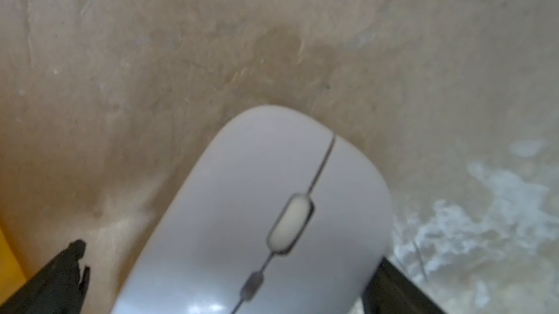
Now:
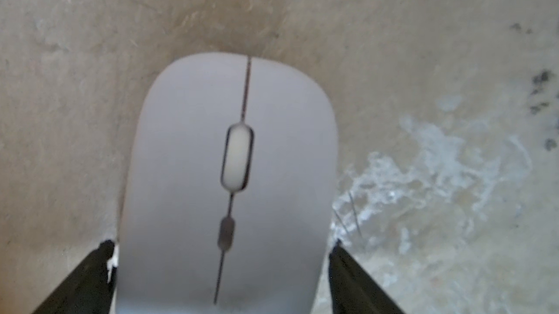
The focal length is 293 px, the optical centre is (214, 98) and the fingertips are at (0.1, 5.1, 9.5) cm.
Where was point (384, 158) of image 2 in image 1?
[452, 207]
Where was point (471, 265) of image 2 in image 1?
out of view
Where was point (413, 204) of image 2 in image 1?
[490, 255]
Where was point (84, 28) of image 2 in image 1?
[141, 88]
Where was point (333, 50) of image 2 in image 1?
[389, 97]
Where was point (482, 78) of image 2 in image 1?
out of view
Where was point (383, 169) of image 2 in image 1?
[452, 219]
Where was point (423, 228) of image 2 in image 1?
[503, 281]
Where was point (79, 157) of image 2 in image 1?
[141, 204]
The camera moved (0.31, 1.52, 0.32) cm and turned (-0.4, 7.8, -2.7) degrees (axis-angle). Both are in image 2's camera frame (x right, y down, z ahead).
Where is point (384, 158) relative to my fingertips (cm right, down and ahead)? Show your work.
In image 1: (452, 207)
Lens distortion: small
Corrected for the turn = (452, 207) rotated by (0.4, -7.8, 2.7) degrees = (387, 204)
Disparity in y = 204 - 158 = 46 px
Pixels from centre = 204 - 98 = 106 px
Depth = (focal length * move down - pixels from centre * move ahead) / disparity = (293 * 1.52 - 106 * 0.32) / 46 = (445.36 - 33.92) / 46 = 411.44 / 46 = 8.9 cm
Right of the camera = (x - centre x) * depth / focal length = (384 - 214) * 8.9 / 293 = 5.2 cm
Down from the camera = (y - centre y) * depth / focal length = (158 - 98) * 8.9 / 293 = 1.8 cm
From the fingertips = (right, down, depth) - fingertips = (5.2, 1.8, 8.9) - (0.1, 5.1, 9.5) = (5.1, -3.3, -0.6) cm
Between the fingers? no
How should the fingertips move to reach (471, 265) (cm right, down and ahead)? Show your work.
In image 1: out of view, so can't triangulate
Estimated depth: about 10.1 cm
Right of the camera: about 8.9 cm
Down from the camera: about 5.4 cm
From the fingertips = (right, down, depth) - fingertips = (8.9, 5.4, 10.1) - (0.1, 5.1, 9.5) = (8.8, 0.3, 0.6) cm
Between the fingers? no
